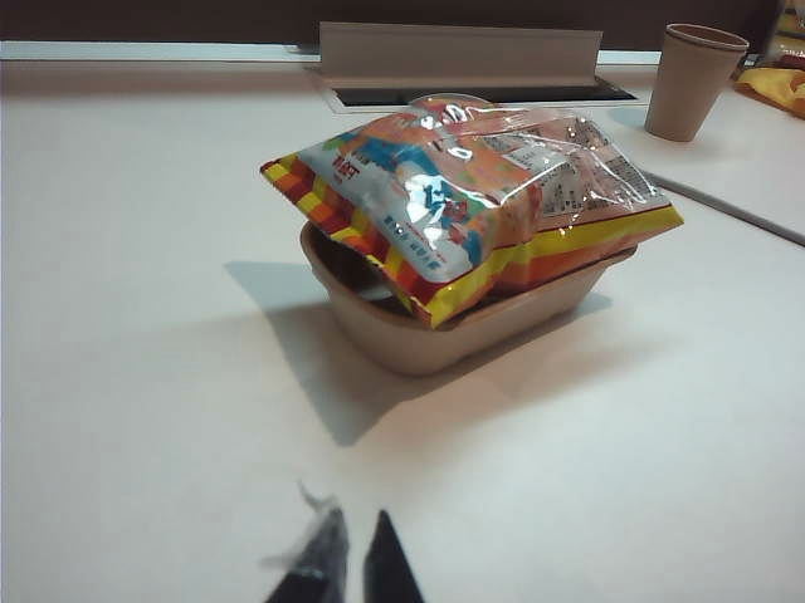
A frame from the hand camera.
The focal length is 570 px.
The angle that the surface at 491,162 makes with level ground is 11 degrees.
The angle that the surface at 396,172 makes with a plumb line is 62 degrees.
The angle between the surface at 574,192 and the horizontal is 48 degrees.
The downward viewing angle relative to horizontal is 38 degrees.
